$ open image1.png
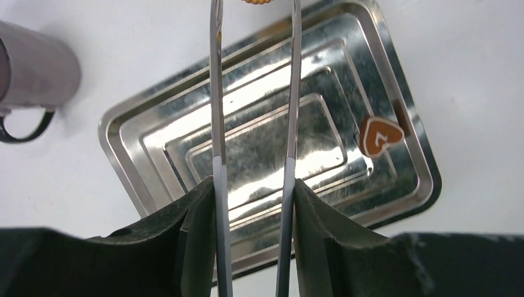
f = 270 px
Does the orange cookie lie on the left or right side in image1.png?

right

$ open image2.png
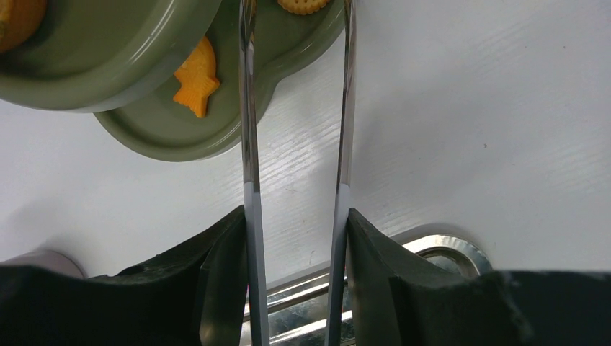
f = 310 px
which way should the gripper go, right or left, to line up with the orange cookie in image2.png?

left

